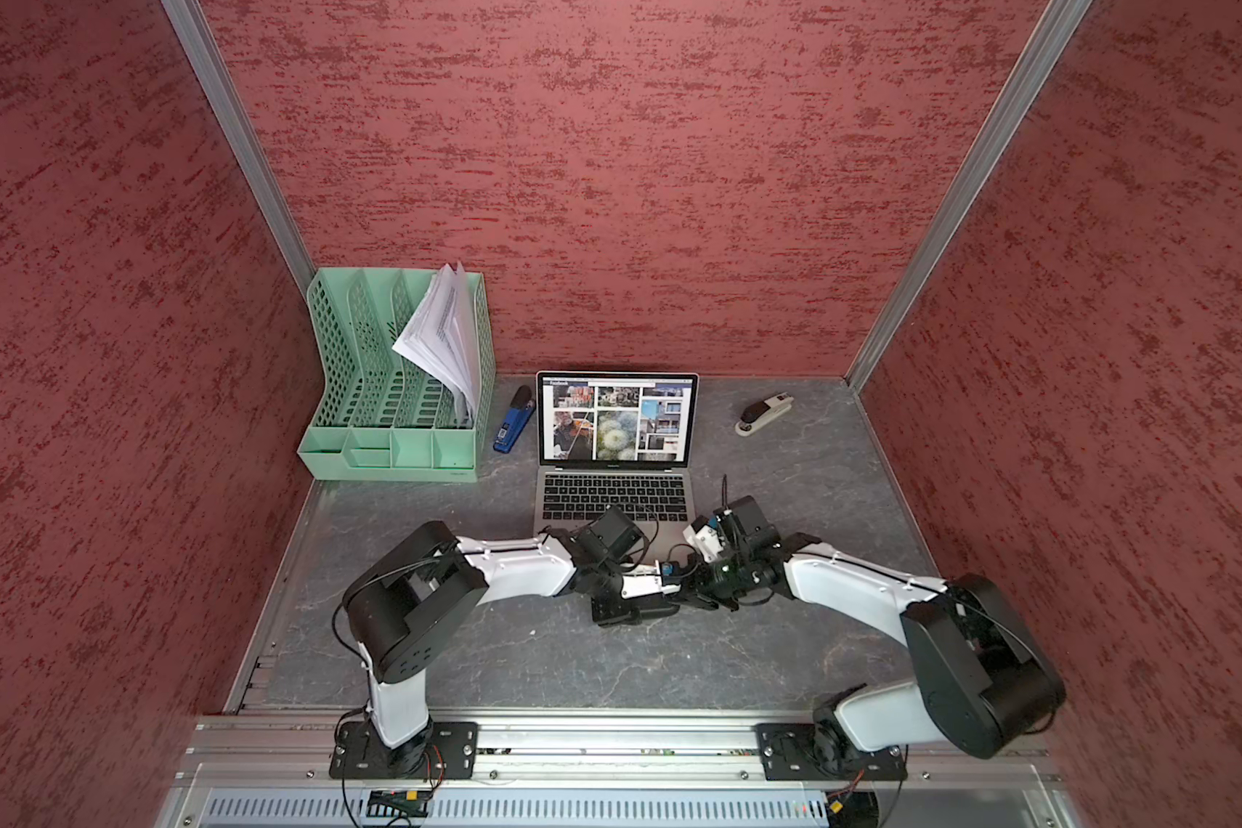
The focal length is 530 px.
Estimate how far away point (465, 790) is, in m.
0.73
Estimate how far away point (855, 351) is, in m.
1.21
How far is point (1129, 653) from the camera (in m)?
0.65
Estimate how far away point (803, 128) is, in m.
0.84
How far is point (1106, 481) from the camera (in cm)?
67.7
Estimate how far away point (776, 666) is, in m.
0.84
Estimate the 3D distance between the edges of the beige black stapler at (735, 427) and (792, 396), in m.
0.15
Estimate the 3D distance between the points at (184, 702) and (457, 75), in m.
0.99
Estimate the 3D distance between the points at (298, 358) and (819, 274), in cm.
105.7
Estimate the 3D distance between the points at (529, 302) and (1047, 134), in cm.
87.2
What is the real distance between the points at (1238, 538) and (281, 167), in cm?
135.7
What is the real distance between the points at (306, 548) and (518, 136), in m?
0.82
